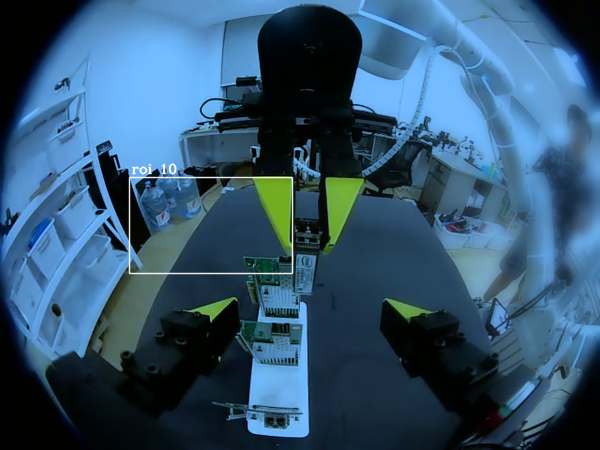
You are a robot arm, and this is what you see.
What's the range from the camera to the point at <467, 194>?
1.5 m or so.

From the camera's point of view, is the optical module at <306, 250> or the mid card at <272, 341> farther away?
That would be the mid card.

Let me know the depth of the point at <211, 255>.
Maybe 0.4 m.

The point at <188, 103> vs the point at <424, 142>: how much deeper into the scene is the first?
Looks like 0.4 m.

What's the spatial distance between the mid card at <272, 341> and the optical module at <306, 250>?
Straight line: 0.1 m.

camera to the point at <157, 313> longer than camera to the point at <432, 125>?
no

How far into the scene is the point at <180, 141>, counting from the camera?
Close to 2.1 m.

